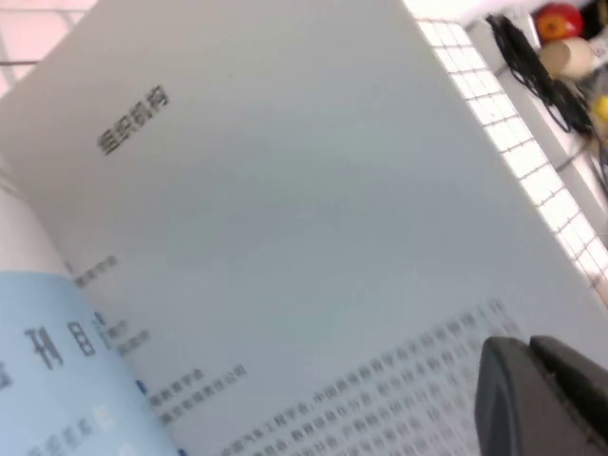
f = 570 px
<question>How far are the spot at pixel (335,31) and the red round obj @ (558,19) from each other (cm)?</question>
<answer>108.9 cm.</answer>
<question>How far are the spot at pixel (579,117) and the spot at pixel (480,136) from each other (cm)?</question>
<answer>99.9 cm.</answer>
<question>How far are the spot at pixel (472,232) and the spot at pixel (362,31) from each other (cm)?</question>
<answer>7.9 cm.</answer>
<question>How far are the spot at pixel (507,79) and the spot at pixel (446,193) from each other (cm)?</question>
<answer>90.1 cm.</answer>
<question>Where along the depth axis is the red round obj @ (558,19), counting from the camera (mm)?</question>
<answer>1115 mm.</answer>
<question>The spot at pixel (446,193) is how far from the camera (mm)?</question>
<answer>197 mm.</answer>
